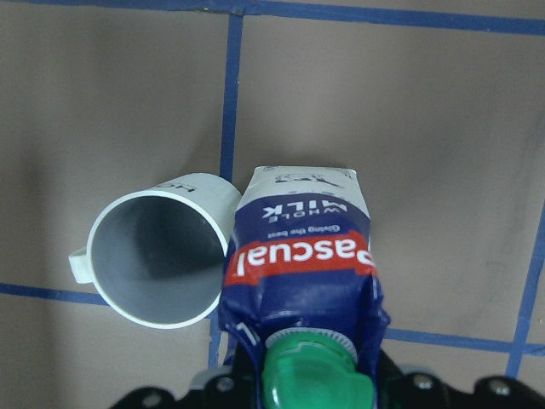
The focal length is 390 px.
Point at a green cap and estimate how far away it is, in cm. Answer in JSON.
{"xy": [309, 370], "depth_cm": 12.4}
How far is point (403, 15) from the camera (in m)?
0.271
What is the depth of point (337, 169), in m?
0.269
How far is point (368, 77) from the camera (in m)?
0.281
